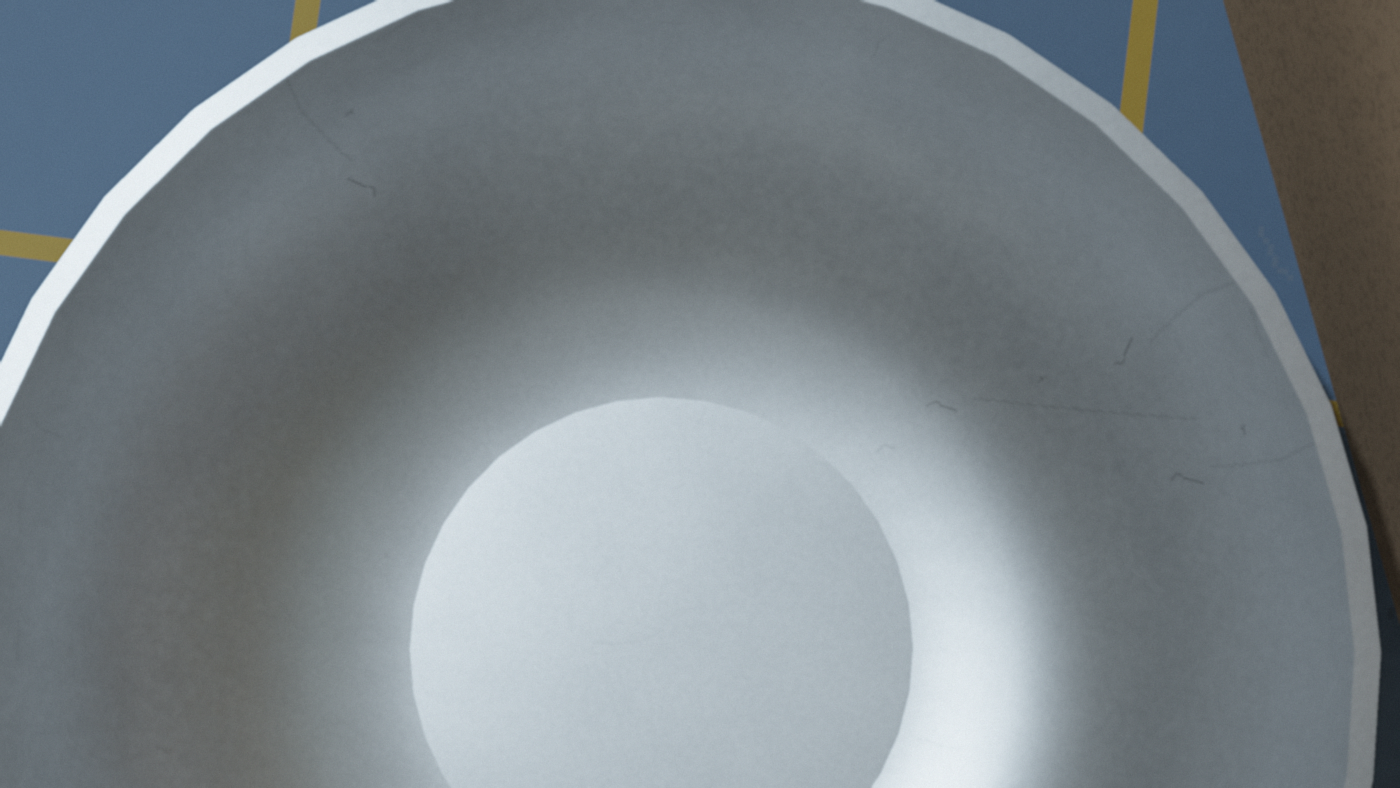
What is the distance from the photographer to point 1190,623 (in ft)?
1.07

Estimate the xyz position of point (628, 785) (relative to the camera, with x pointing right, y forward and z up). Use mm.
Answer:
(-9, 343, -52)

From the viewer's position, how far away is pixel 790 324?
346 mm

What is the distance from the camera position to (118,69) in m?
0.35

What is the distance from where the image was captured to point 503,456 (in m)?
0.35

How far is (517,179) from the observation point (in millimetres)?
336

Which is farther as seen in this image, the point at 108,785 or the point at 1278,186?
the point at 1278,186

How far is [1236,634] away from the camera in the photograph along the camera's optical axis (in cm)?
32.2

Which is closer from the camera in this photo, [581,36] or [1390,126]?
[1390,126]

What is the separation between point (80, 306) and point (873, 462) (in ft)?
0.35

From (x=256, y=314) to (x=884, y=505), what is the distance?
0.09 m

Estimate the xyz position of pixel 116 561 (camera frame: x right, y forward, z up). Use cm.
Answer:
(-7.3, 32.6, -2.1)

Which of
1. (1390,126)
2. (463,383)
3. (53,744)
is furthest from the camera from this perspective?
(463,383)

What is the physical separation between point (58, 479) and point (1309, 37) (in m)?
0.16

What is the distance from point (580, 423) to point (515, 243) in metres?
0.03

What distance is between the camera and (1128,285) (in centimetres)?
32.2

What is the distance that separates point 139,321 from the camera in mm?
319

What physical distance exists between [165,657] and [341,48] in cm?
8.3

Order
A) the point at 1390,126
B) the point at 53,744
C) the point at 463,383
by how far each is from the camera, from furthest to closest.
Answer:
the point at 463,383 → the point at 53,744 → the point at 1390,126

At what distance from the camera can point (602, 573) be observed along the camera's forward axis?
0.34 metres

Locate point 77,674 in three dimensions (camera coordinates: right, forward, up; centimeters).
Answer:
(-7.7, 32.1, -3.5)
